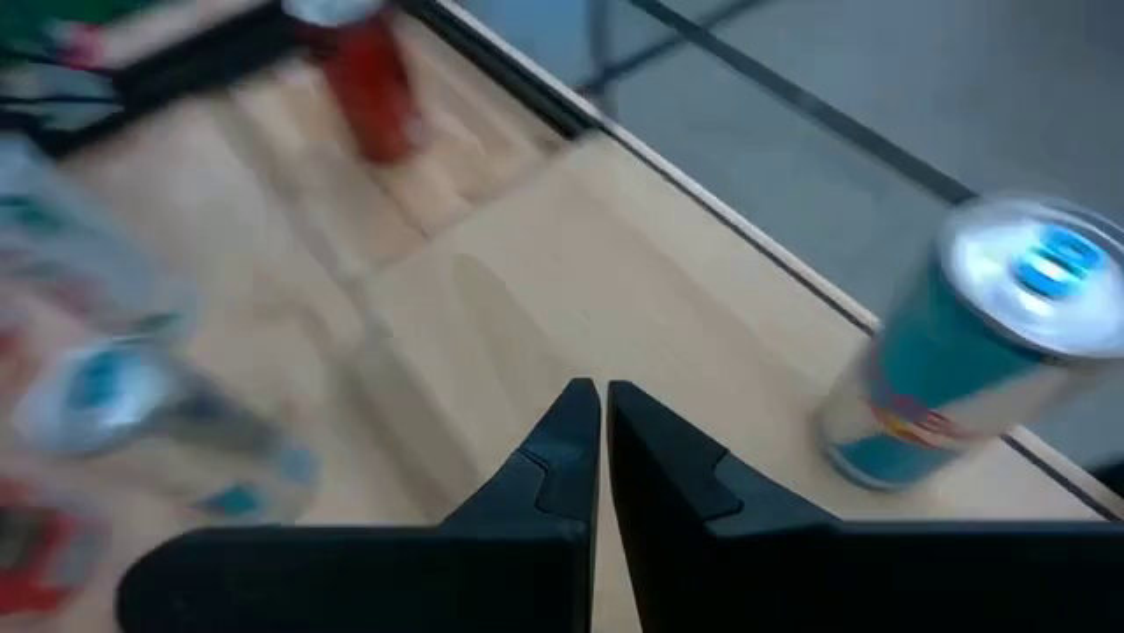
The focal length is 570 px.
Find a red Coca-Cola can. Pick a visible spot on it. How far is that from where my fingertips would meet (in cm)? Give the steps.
Where the fingertips would meet: at (614, 412), depth: about 10.9 cm
Red Coca-Cola can: at (345, 27), depth: about 36.2 cm
Ahead = object depth - fingertip depth = 36.2 - 10.9 = 25.3 cm
Right of the fingertips: about -14.8 cm
Down from the fingertips: about -20.3 cm
Distance = sqrt(ahead^2 + right^2 + down^2) = sqrt(25.3^2 + (-14.8)^2 + (-20.3)^2) = 35.7 cm
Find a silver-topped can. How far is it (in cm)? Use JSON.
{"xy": [1001, 336], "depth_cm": 14.4}
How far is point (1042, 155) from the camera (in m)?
1.412
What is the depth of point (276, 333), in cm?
38.5
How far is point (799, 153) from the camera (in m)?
1.512
